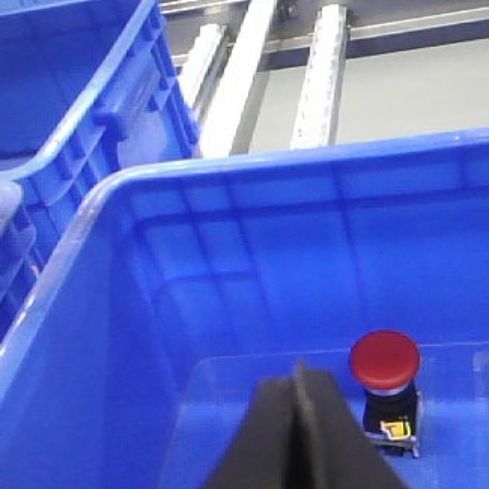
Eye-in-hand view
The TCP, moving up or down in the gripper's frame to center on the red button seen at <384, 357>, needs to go 13.6 centimetres down.
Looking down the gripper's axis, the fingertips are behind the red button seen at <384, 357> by 25.5 centimetres.
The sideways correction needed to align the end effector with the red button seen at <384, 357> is 5.1 centimetres right.
